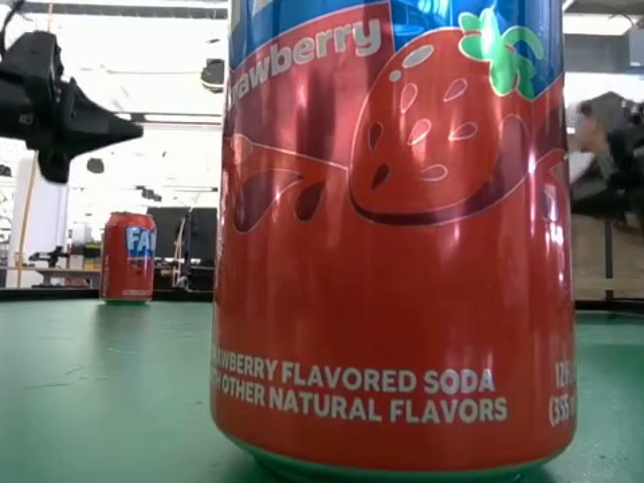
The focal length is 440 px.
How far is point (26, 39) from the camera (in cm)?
35.9
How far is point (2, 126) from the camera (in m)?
0.407
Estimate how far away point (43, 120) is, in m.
0.418
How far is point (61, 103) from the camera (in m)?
0.412
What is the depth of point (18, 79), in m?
0.352
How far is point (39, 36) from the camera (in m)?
0.365
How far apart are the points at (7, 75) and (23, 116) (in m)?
0.046
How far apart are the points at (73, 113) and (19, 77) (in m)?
0.084
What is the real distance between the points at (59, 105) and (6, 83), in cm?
4.9
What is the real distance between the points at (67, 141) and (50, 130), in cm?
2.1
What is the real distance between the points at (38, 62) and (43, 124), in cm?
8.4
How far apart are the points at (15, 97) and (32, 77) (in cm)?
7.1
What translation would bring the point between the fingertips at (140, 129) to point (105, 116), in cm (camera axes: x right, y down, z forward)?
-2.4, -0.7, -2.6
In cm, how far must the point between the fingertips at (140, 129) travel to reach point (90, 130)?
5.3
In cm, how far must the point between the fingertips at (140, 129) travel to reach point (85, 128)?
5.8
